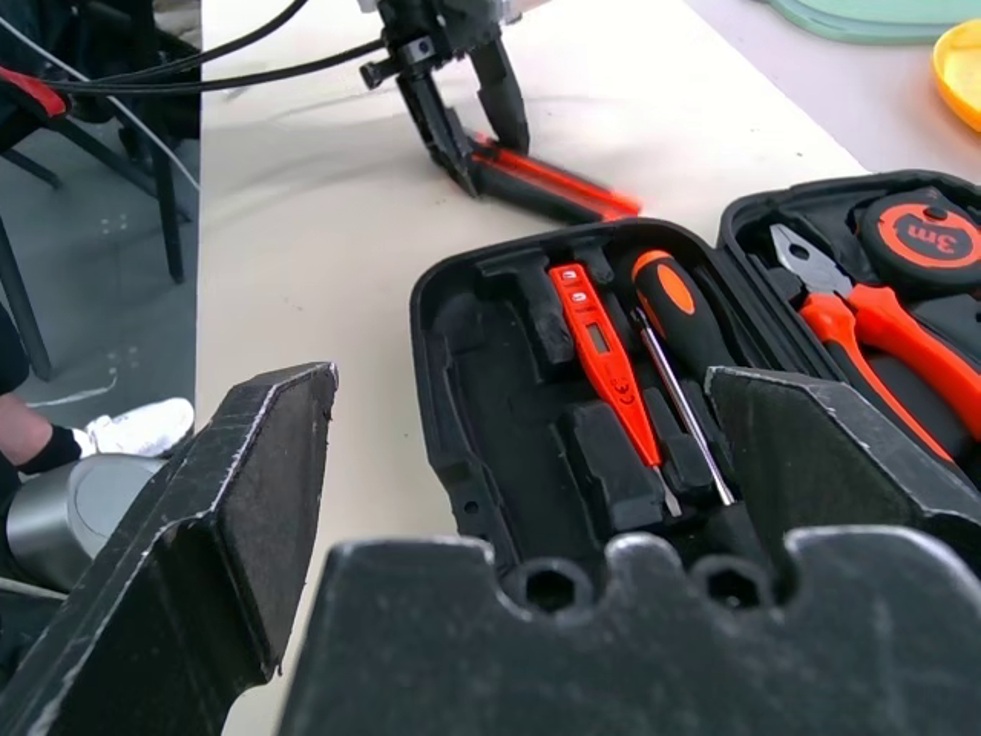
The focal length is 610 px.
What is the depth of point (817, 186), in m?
0.296
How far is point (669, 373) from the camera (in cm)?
24.2
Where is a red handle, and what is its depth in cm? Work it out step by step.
Pixel: (830, 318)
Edges: (812, 295), (922, 444)
Size in pixels = √((922 − 812)² + (444 − 295)²) = 185 px
Real size ≈ 7.4 cm
Distance = focal length × real size ÷ size in pixels = 610 × 7.4 ÷ 185 = 24.4 cm
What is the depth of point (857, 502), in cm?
6.5
